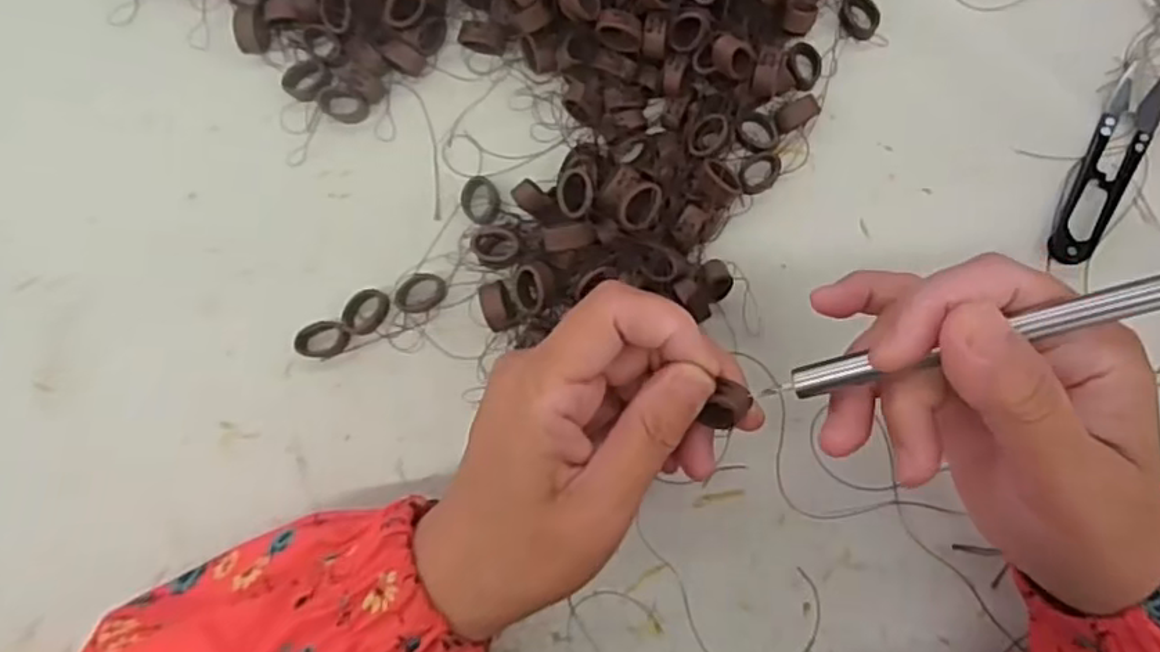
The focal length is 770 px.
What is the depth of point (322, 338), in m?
0.33
